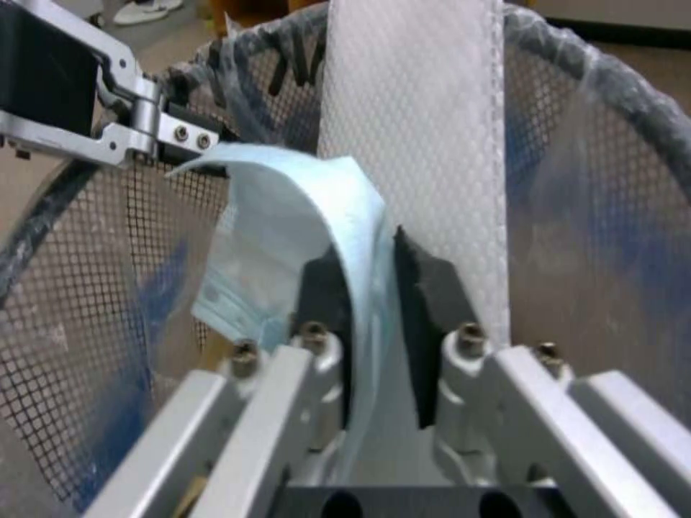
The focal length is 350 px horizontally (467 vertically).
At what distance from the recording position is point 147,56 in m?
1.398

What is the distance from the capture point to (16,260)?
0.486ft

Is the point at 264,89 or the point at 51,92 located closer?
the point at 51,92

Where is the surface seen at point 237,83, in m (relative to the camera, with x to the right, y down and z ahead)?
(-0.061, -0.074, 0.195)

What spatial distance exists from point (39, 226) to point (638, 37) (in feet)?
5.680

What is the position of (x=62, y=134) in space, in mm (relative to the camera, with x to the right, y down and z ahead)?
(-119, -39, 146)

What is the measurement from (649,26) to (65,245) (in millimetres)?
1728

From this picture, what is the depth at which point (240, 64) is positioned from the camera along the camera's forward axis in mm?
191

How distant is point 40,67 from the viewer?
0.451 ft

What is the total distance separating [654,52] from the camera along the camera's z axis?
122.1cm

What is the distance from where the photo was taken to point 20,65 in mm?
132

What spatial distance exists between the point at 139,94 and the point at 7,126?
5.1 centimetres

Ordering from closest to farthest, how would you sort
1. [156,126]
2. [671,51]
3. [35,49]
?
[35,49]
[156,126]
[671,51]

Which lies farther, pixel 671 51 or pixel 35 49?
pixel 671 51

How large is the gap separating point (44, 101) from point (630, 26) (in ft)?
5.603

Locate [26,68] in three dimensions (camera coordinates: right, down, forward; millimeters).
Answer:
(-122, -55, 134)

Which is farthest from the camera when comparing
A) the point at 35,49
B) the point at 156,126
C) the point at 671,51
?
the point at 671,51

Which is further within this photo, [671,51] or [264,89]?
[671,51]

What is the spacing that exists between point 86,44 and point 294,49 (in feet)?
0.315

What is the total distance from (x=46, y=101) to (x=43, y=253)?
5.1cm

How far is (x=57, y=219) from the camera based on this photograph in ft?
0.532

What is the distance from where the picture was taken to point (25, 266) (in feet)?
0.492

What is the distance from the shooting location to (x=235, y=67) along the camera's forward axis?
0.191 meters
